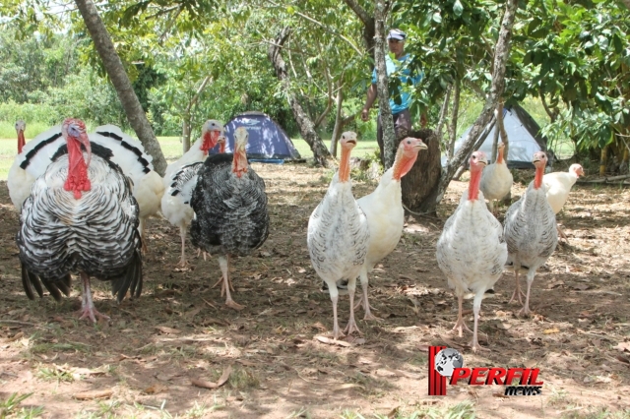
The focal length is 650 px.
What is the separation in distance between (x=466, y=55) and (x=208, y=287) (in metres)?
4.84

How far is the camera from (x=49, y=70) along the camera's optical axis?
3472 centimetres

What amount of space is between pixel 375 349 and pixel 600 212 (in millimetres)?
6840

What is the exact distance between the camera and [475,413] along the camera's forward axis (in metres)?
3.43

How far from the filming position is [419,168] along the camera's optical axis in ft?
26.8

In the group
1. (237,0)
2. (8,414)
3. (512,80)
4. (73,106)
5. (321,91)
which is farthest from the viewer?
(73,106)

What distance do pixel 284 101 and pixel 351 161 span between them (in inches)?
200

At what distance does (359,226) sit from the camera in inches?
184

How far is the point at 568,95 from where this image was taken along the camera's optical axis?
24.0 ft

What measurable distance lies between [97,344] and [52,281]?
742 mm

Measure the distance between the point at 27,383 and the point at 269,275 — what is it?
3046 mm

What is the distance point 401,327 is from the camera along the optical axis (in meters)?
4.98

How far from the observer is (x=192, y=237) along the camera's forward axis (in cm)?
562

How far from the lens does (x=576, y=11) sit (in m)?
7.29

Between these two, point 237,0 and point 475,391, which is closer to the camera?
point 475,391

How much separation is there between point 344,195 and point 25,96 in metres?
33.8

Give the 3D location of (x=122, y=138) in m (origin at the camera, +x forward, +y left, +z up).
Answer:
(6.04, 1.78, 0.66)

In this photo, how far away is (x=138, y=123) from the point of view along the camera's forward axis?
22.8 ft

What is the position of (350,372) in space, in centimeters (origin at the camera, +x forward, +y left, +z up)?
(404, -22, -101)

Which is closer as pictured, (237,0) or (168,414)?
(168,414)

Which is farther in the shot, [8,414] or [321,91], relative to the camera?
[321,91]

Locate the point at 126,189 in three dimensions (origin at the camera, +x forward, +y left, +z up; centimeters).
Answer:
(487, 141, 15)

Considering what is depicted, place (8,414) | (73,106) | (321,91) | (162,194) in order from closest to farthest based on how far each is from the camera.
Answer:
1. (8,414)
2. (162,194)
3. (321,91)
4. (73,106)
